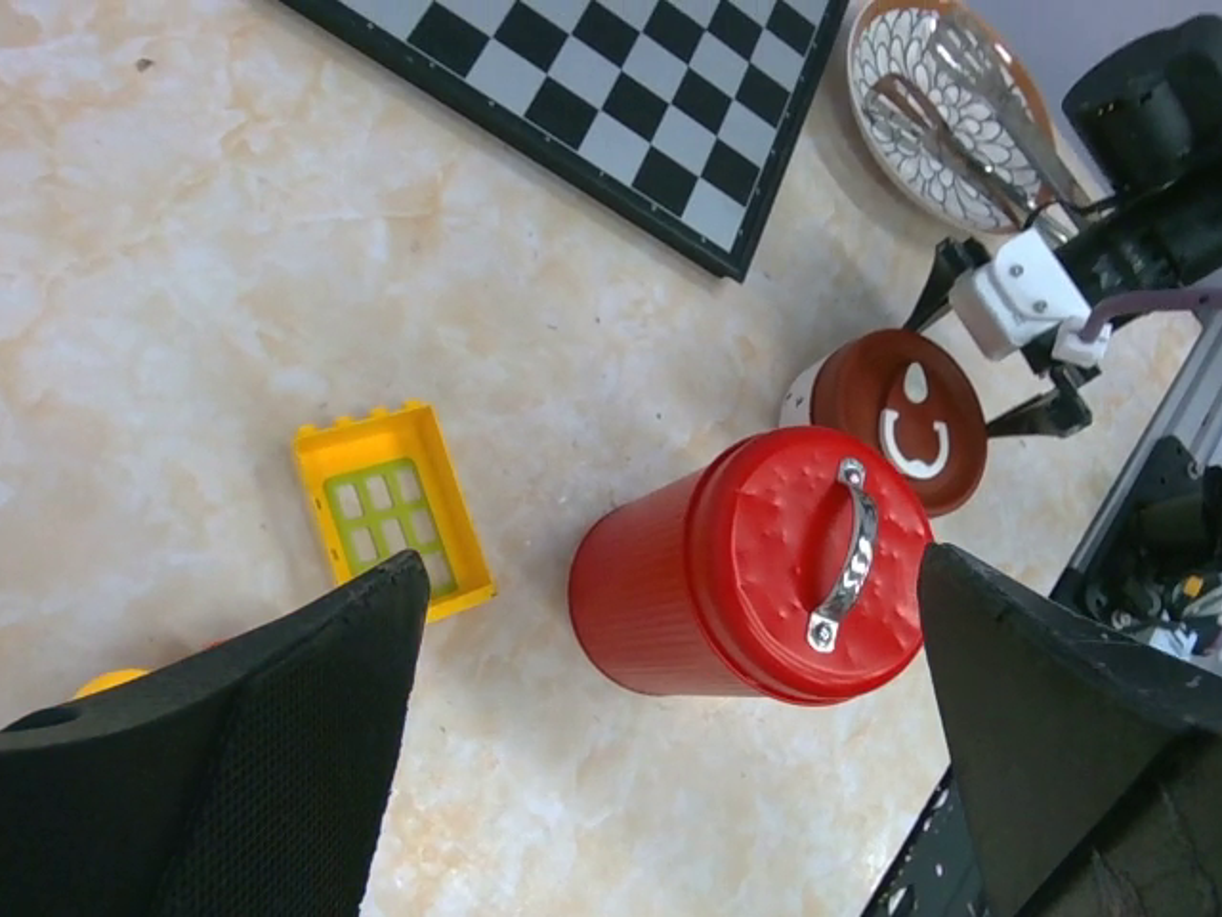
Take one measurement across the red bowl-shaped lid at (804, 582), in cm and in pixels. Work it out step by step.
Actual size ≈ 10.4 cm
Edge pixels: (794, 702), (819, 428)
Apparent size = √((819 - 794)² + (702 - 428)²) = 275 px
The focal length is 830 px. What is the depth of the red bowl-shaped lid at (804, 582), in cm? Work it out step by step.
Depth = focal length × actual size / apparent size = 830 × 10.4 / 275 = 31.4 cm
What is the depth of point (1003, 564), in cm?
57.2
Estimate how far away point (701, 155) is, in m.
0.512
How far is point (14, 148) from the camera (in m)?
0.363
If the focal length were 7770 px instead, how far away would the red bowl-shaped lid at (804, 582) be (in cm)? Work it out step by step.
Depth = focal length × actual size / apparent size = 7770 × 10.4 / 275 = 293.8 cm
